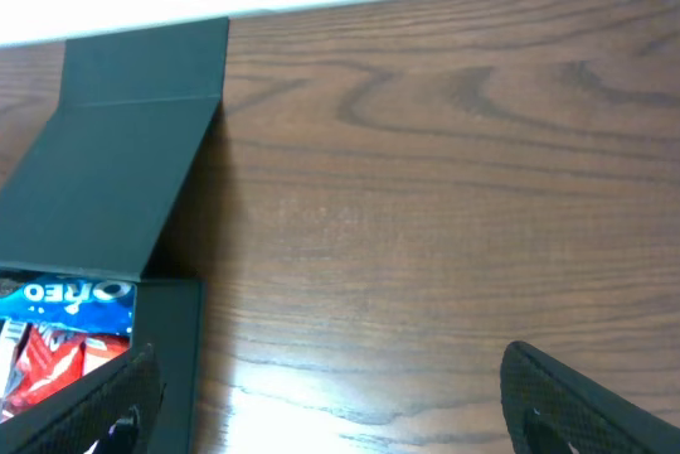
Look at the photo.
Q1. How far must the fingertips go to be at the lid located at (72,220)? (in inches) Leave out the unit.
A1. 12.6

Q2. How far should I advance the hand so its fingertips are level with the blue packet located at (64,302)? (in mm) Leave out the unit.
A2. 192

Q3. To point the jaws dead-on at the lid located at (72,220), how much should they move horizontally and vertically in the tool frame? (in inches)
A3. 8.2 to the left, 2.5 down

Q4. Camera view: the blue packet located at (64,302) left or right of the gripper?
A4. left

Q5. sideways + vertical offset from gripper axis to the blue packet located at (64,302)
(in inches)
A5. 8.1 to the left, 4.6 down

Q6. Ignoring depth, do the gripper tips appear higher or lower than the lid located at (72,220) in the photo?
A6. lower

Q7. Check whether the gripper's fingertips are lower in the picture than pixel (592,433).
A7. no

